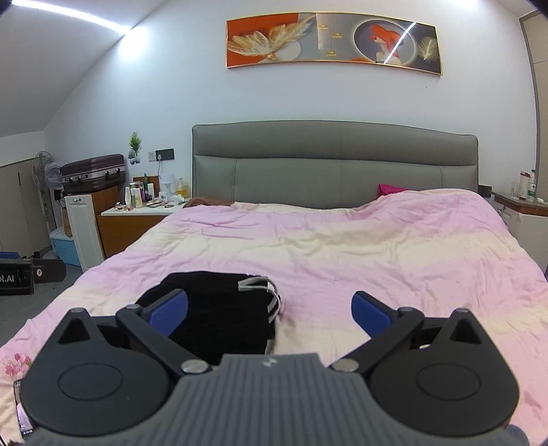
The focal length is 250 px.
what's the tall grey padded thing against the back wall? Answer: It's the headboard of the bed.
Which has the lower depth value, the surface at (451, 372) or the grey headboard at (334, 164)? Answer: The surface at (451, 372)
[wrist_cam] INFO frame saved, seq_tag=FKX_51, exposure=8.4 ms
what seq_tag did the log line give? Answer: FKX_51
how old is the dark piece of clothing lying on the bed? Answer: I can't tell its age from a photo.
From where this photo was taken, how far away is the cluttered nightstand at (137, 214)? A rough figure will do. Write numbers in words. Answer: One hundred forty-six centimetres
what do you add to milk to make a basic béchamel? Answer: A roux of butter and flour.
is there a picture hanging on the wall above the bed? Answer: Yes, a wide picture hangs on the wall above the headboard.
